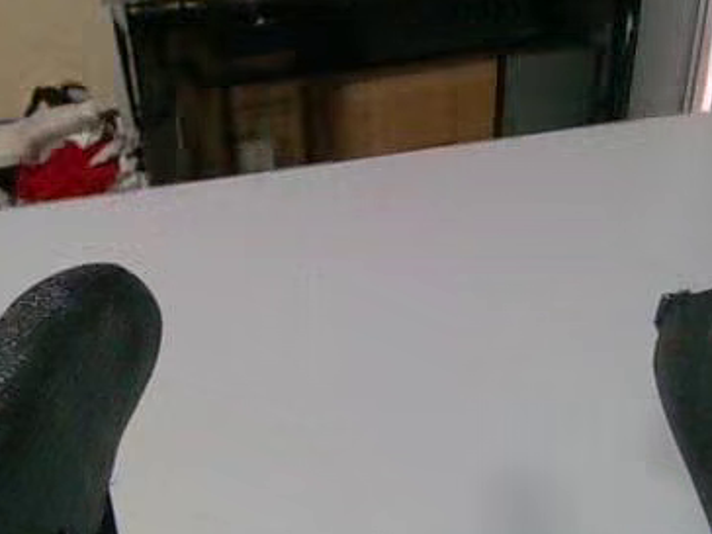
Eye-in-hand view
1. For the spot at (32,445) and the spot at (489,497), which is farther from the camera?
spot at (489,497)
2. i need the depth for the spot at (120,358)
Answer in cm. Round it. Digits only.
9
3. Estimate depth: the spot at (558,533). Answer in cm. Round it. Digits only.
29
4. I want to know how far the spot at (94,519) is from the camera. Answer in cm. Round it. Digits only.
8
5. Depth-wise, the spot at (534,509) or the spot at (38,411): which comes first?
spot at (38,411)
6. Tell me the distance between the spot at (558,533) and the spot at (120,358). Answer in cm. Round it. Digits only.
24
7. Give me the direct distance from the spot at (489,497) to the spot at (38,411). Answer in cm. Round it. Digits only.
26
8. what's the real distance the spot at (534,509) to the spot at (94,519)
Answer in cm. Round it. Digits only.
24
